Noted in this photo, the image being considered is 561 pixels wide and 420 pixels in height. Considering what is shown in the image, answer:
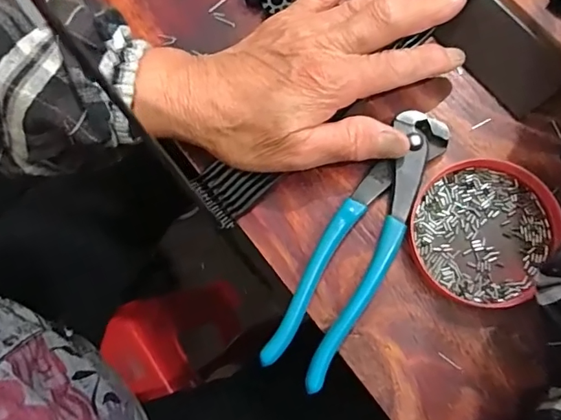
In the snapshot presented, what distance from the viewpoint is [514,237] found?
26.5cm

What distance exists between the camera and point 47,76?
0.810ft

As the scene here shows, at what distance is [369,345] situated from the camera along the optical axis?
265mm

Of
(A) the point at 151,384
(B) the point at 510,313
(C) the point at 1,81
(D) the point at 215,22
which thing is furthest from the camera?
(A) the point at 151,384

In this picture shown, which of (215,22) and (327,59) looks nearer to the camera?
(327,59)

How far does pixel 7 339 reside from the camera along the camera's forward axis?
0.771 feet

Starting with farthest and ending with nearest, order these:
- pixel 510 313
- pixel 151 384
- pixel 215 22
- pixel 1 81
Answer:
pixel 151 384, pixel 215 22, pixel 510 313, pixel 1 81

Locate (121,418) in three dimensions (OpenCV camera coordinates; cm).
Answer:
(-8.7, 11.5, 27.4)

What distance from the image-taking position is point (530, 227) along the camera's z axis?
0.265 metres

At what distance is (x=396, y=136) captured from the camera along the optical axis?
0.853 ft

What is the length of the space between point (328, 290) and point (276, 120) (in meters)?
0.099

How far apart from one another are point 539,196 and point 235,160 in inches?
6.71

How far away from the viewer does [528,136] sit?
0.917 feet

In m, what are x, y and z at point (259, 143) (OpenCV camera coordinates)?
(-0.011, -0.035, 0.257)

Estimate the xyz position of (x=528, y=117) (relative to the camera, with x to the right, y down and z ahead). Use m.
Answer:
(0.148, -0.056, 0.281)

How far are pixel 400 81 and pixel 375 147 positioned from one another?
3.8 centimetres

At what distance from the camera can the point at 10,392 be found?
0.223 m

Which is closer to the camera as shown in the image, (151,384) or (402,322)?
(402,322)

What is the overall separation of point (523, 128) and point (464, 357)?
0.138 meters

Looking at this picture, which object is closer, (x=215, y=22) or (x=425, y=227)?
(x=425, y=227)

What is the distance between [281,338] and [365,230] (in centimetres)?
7.7

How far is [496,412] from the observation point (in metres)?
0.251

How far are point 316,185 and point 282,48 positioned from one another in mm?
79
